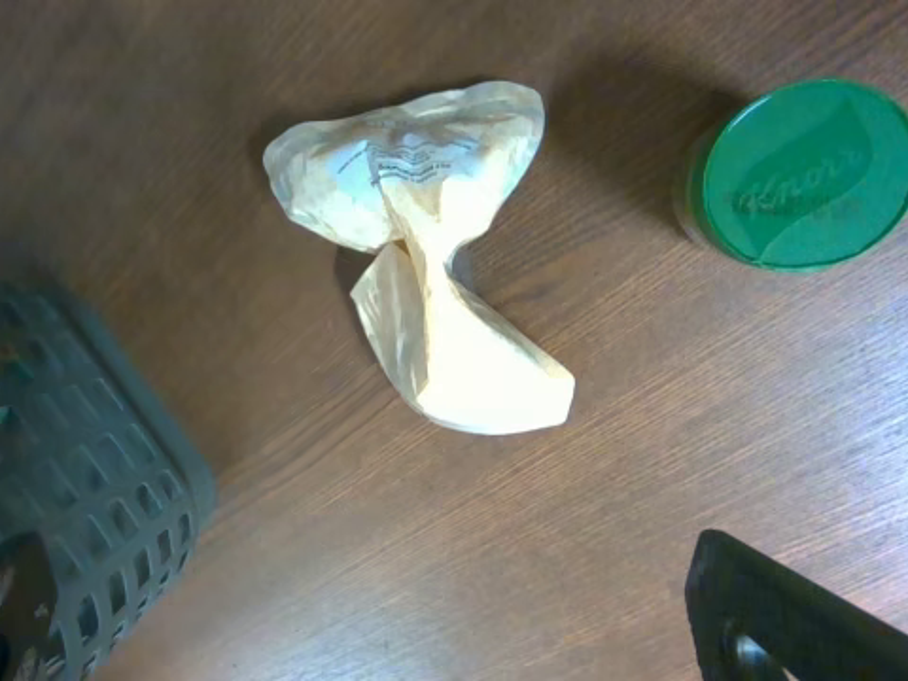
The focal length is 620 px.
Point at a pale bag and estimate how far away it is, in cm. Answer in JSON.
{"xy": [392, 178], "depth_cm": 27.0}
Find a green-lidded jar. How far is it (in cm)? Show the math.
Location: (795, 188)
Edge pixels: (751, 104), (852, 256)
Apparent span = √((852 − 751)² + (256 − 104)²) = 182 px
Physical span ≈ 6.4 cm
Depth = focal length × physical span ÷ apparent span = 620 × 6.4 ÷ 182 = 21.8 cm
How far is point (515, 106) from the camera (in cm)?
29.9
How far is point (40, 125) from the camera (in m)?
0.415
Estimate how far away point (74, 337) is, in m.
0.403
